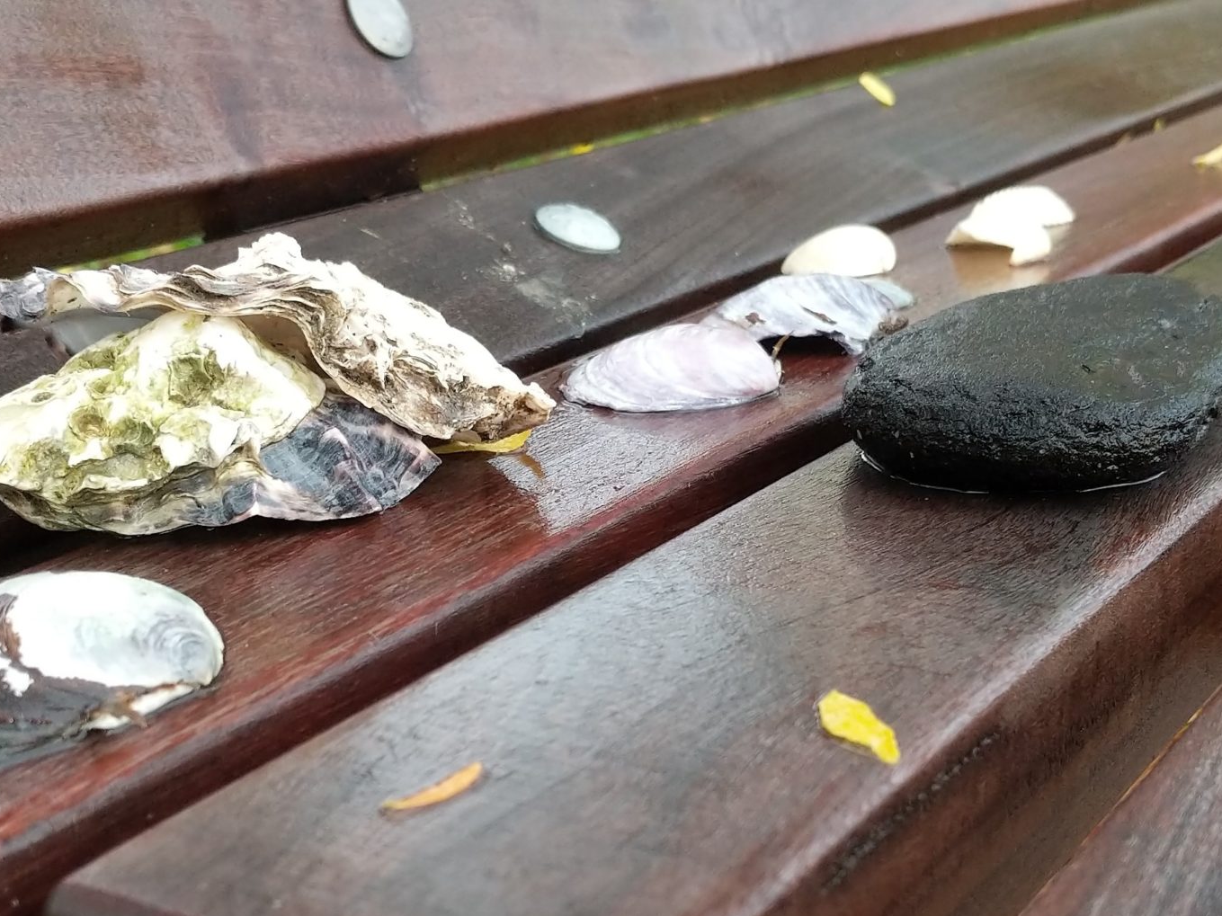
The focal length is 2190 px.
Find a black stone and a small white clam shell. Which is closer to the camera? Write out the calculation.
Black stone: pixel (1051, 386), depth ≈ 44.3 cm
Small white clam shell: pixel (675, 371), depth ≈ 50.7 cm
Compare the depths: 44.3 < 50.7
Closer: black stone
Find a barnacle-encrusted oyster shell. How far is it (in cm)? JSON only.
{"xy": [316, 332], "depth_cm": 44.8}
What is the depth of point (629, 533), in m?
0.44
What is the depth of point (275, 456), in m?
0.44
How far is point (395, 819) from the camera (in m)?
0.34
